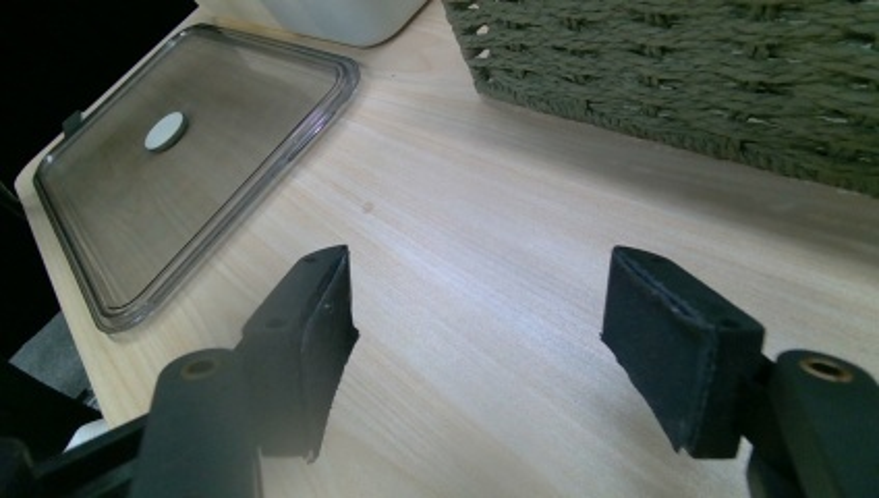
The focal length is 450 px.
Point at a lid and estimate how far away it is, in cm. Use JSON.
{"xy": [150, 179], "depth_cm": 30.9}
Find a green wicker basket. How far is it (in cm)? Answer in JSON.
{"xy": [736, 79], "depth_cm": 12.8}
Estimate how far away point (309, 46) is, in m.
0.31
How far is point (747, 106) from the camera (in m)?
0.13
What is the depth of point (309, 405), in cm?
7.4
